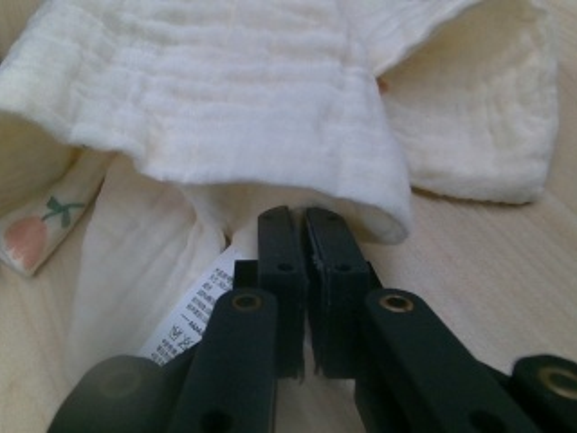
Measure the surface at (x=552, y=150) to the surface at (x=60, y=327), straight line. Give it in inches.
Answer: 6.2 inches
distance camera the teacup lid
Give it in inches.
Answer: This photo doesn't show any teacup lid.
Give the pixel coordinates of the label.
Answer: (x=192, y=313)
